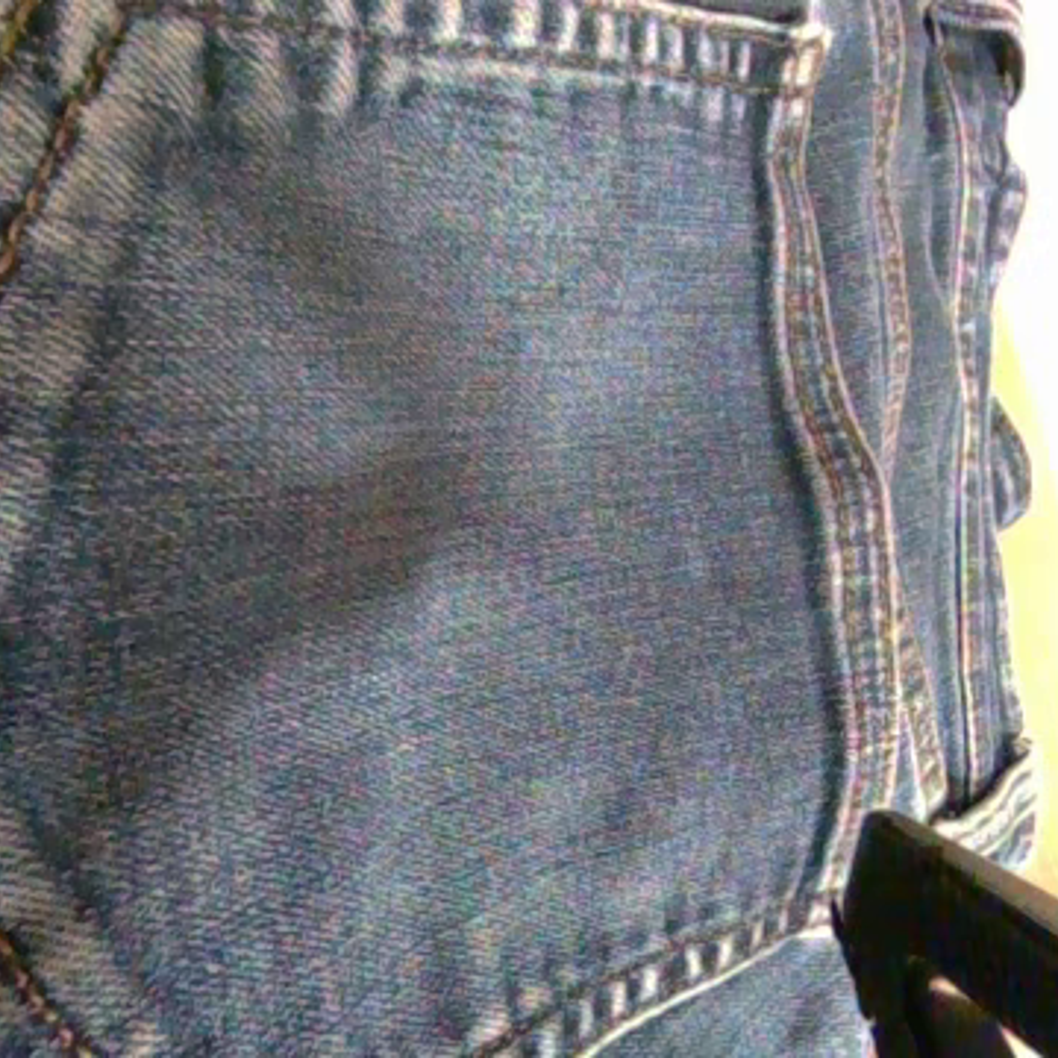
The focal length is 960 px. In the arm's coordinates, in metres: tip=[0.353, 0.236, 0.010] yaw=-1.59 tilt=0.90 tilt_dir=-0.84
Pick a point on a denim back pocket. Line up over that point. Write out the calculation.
Denim back pocket: at (333, 498)
Where the gripper would land: (350, 860)
Offset right in the image: about -0.005 m
Offset up in the image: about 0.037 m
Image right, in the arm's axes = (cos(yaw), sin(yaw)) = (cos(-1.59), sin(-1.59)) = (-0.019, -1.000)
Image up, in the arm's axes = (-sin(yaw), cos(yaw)) = (1.000, -0.019)
Move = offset right * image right + offset up * image up = -0.005 * (-0.019, -1.000) + 0.037 * (1.000, -0.019) = (0.037, 0.004) m
Target = tip + move = (0.353, 0.236) + (0.037, 0.004) = (0.390, 0.240) m
Distance to move = sqrt(0.037^2 + 0.004^2) = 0.037 m
Already lined up (within 0.02 m)? 0.037 >= 0.02, so no
